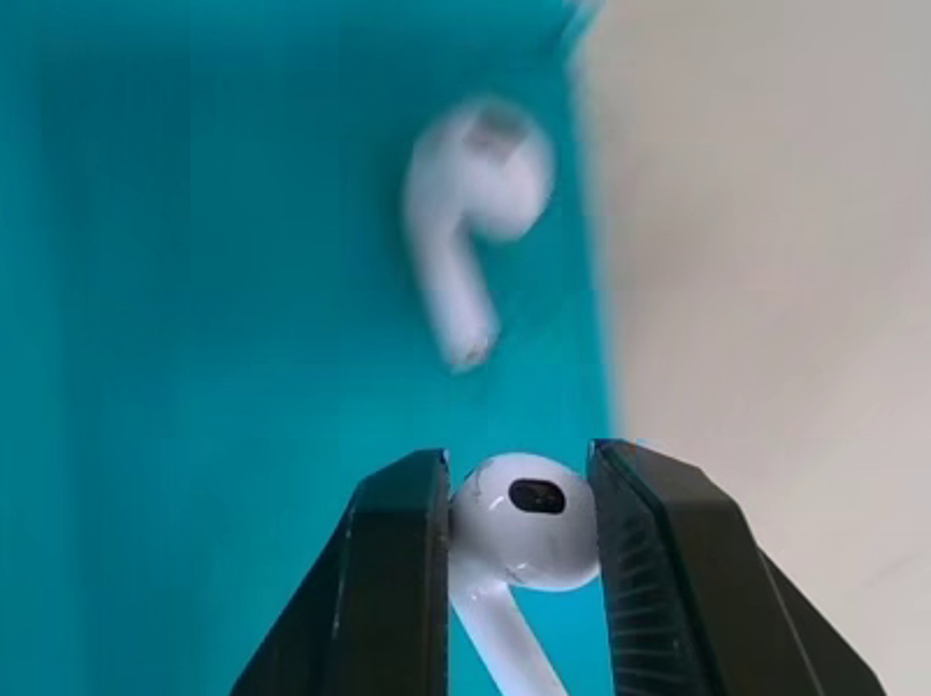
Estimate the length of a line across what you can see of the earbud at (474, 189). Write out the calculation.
Real size ≈ 4.0 cm
Endpoints: (428, 316), (507, 103)
Size in pixels = √((507 - 428)² + (316 - 103)²) = 227 px
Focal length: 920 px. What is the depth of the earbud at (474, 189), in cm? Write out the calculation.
Distance from the camera = focal length · real size / size in pixels = 920 · 4.0 / 227 = 16.2 cm
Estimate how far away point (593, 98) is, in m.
0.164
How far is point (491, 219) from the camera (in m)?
0.153
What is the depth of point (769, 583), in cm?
6.9
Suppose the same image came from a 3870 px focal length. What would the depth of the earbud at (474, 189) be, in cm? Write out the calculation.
Distance from the camera = focal length · real size / size in pixels = 3870 · 4.0 / 227 = 68.2 cm
